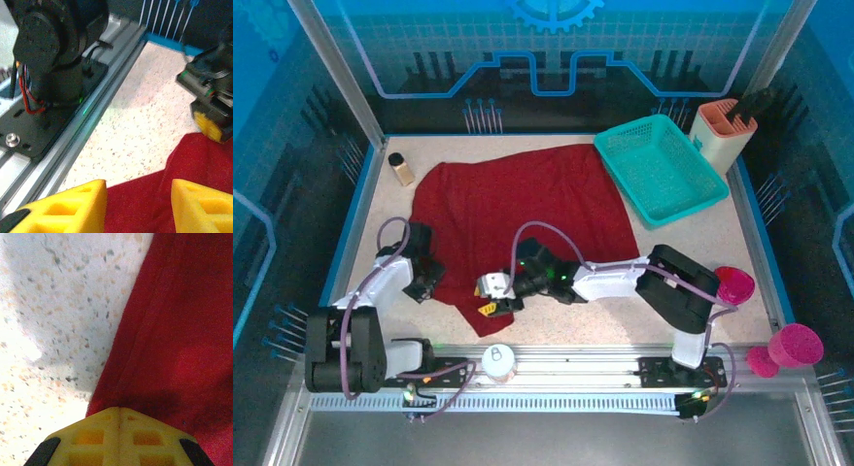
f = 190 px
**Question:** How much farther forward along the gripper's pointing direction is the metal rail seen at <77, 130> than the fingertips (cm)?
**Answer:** 14.7

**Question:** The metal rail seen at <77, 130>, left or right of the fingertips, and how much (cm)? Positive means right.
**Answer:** -7.9

